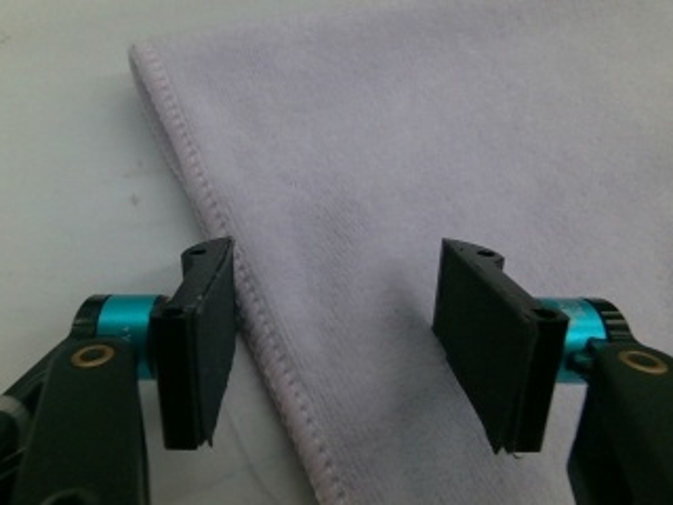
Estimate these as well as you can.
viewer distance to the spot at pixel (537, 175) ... 5 in
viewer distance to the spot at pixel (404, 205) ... 5 in
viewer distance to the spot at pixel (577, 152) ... 6 in
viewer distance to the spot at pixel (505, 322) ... 3 in
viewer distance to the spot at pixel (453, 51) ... 6 in
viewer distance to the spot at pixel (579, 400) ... 4 in
